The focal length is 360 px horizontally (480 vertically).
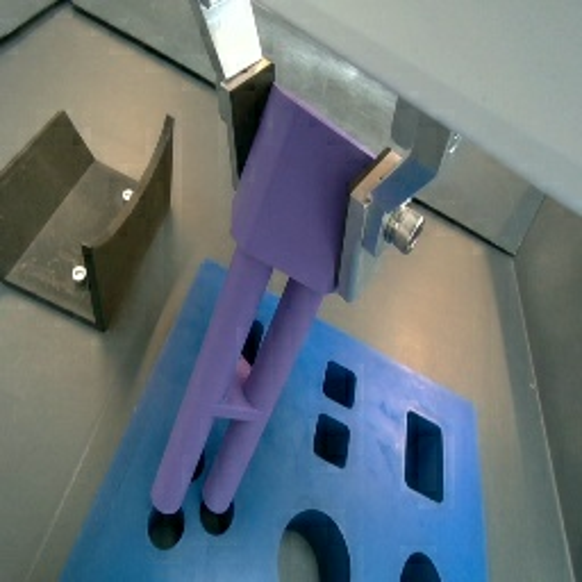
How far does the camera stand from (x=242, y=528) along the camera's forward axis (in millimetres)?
192

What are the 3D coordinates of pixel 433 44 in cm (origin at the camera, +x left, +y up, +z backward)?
(-2.8, 3.5, -6.6)

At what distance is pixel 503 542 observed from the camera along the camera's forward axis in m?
0.287

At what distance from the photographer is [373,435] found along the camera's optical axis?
0.789ft

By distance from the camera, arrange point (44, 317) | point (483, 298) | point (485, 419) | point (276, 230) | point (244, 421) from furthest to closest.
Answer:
point (483, 298), point (485, 419), point (44, 317), point (244, 421), point (276, 230)

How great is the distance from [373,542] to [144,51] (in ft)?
1.549

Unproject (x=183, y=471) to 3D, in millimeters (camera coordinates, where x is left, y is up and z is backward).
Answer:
(47, -63, -163)

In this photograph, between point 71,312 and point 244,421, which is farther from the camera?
point 71,312

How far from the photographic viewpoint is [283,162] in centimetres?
11.9

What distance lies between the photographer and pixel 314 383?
9.67 inches

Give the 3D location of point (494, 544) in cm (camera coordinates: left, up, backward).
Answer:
(-17.0, -15.4, -28.4)

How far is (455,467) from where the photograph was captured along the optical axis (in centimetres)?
24.7

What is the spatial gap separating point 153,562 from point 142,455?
41mm

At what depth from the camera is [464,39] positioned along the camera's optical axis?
6.3 centimetres

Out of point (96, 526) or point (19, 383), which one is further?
point (19, 383)

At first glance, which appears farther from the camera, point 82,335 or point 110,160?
point 110,160

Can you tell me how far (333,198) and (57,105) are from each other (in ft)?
1.198

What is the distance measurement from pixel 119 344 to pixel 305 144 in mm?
212

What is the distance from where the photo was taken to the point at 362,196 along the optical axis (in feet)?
0.370

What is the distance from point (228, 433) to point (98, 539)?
7.3cm

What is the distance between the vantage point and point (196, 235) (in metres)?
0.338

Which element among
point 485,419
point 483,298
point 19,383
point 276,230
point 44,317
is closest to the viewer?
point 276,230

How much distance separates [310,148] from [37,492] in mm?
225
